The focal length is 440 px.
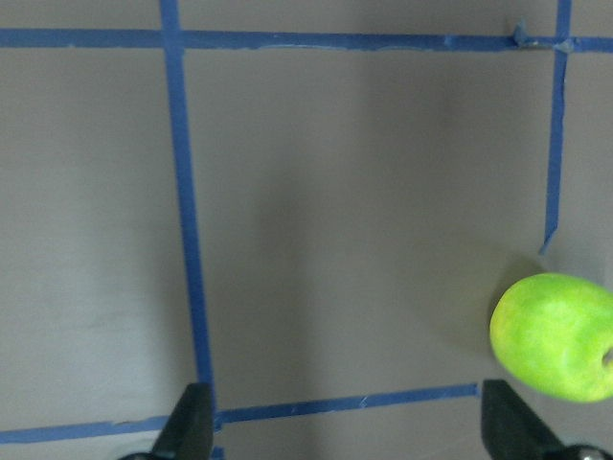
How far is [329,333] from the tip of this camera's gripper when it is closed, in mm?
139

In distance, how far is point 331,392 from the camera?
307 mm

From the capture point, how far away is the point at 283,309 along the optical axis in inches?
11.48

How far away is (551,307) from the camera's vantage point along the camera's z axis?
269mm

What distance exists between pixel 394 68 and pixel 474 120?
6.3cm

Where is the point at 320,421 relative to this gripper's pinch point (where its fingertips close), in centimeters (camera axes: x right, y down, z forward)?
(-0.5, 7.4, 14.9)

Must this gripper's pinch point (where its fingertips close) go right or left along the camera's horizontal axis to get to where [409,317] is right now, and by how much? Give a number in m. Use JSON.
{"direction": "right", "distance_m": 0.056}

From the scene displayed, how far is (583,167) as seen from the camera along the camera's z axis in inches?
11.97

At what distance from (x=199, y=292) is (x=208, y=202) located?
5.8cm

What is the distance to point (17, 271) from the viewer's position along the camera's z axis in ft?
0.87

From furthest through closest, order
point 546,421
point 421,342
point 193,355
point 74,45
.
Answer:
point 546,421 → point 421,342 → point 193,355 → point 74,45

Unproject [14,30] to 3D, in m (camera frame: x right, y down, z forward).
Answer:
(-0.162, -0.111, 0.243)

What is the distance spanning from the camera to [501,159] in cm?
29.4

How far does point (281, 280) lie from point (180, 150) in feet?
0.33

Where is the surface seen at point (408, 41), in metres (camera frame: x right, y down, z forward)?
(0.061, -0.116, 0.272)

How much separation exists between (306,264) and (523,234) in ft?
0.50

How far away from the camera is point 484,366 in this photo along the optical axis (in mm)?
321

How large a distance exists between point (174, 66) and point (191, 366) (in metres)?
0.19

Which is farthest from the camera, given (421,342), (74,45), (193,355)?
(421,342)

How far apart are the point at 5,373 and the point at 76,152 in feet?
0.47

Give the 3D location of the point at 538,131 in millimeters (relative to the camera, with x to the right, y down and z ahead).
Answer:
(152, -66, 294)

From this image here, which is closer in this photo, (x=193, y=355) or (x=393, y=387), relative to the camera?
(x=193, y=355)

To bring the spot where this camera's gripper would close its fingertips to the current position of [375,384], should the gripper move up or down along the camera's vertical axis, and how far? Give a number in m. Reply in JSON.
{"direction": "down", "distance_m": 0.049}

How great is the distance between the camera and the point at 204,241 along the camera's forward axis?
0.28m

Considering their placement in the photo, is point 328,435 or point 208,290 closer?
point 208,290

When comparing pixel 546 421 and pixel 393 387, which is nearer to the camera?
pixel 393 387

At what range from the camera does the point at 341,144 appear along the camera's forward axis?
0.28 metres
